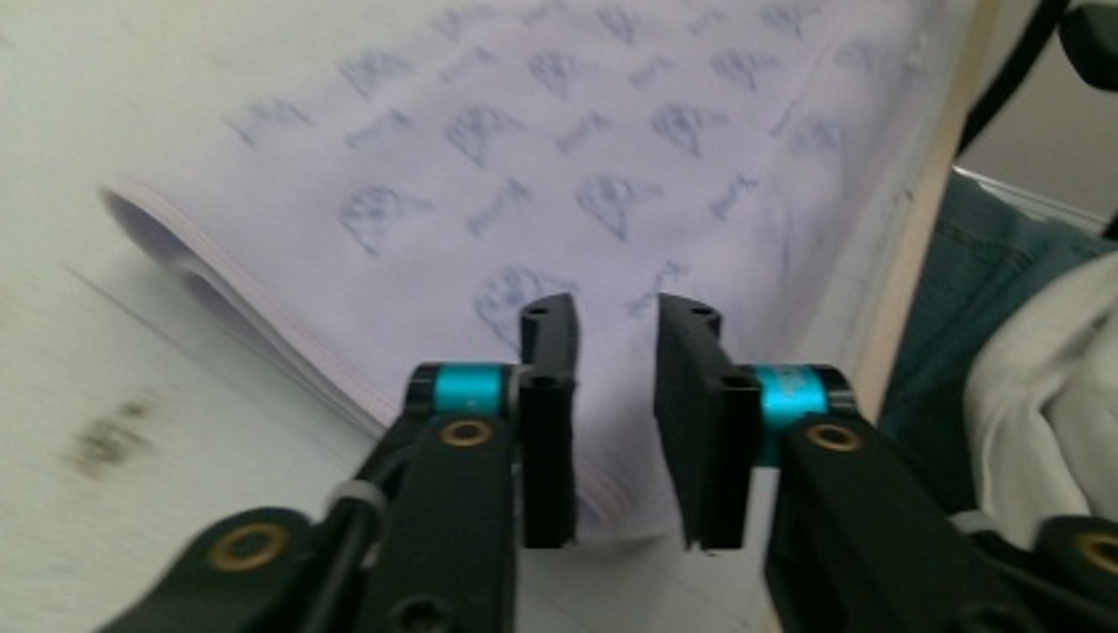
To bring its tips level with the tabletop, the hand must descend 5 centimeters.
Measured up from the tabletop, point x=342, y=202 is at 2 centimeters.
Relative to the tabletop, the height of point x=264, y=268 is 2 centimeters.
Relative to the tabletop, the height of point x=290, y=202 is 2 centimeters.
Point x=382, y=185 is 2 centimeters above the tabletop.
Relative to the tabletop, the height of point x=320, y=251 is 2 centimeters.
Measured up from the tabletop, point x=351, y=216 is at 2 centimeters.
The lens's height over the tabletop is 15 centimeters.
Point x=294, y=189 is 2 centimeters above the tabletop.
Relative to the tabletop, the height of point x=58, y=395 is 0 centimeters.
